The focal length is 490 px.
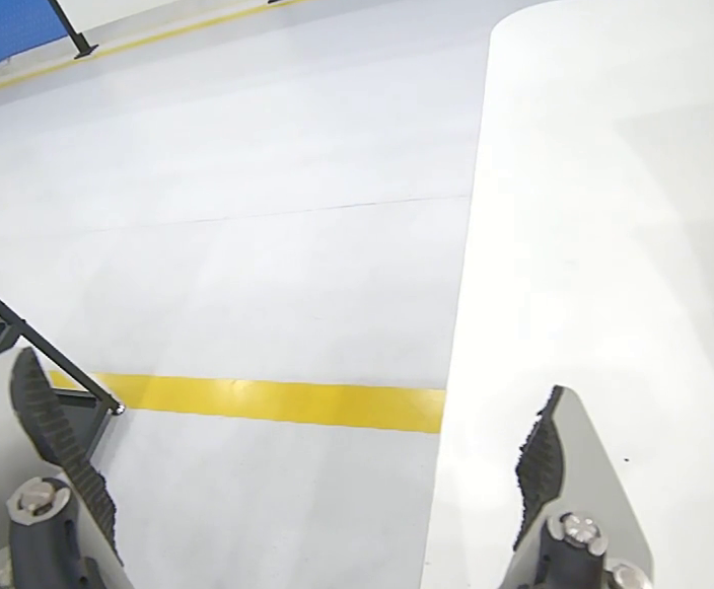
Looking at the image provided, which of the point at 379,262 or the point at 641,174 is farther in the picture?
the point at 379,262

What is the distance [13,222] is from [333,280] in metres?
1.491

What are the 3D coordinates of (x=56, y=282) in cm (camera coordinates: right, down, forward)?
(-99.3, -5.1, 152.4)

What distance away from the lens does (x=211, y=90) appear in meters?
2.180

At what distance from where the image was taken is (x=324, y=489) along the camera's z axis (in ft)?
2.915

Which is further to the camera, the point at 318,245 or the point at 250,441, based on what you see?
the point at 318,245

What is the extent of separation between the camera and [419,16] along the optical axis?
2.148 m

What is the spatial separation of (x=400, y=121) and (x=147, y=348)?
1.054m

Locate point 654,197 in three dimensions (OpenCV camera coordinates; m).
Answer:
(0.143, -0.046, 0.256)

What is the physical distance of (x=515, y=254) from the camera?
0.249m

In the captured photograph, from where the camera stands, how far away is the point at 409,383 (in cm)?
100.5

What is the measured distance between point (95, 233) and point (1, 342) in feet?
2.985

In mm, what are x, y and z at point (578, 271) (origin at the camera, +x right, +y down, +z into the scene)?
(100, -10, 234)

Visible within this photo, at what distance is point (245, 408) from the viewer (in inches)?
41.16

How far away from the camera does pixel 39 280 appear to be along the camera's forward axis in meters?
1.556

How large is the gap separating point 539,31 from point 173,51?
271.9 cm

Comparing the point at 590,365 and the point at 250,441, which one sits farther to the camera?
the point at 250,441

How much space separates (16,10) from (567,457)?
4086mm

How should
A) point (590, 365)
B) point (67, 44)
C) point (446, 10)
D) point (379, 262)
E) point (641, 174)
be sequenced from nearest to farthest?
point (590, 365), point (641, 174), point (379, 262), point (446, 10), point (67, 44)

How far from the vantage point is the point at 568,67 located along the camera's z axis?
0.353m

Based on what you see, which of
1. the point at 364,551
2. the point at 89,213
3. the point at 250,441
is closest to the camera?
the point at 364,551

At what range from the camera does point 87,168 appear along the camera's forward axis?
200.2cm

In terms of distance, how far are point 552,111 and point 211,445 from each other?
909 mm
